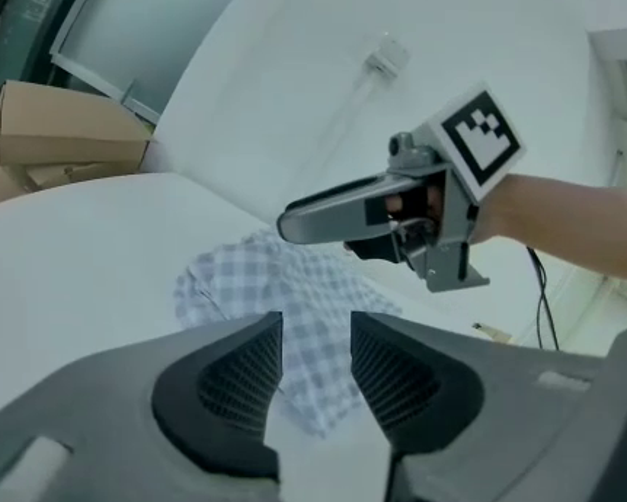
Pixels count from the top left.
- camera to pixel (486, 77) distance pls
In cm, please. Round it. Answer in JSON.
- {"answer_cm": 41}
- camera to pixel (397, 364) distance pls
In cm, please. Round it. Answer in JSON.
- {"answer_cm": 7}
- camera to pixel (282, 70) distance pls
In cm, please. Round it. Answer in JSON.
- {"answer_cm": 37}
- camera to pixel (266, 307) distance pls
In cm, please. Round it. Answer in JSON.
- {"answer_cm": 19}
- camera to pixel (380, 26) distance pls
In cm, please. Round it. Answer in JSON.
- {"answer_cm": 34}
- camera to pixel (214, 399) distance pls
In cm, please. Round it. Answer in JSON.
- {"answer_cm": 6}
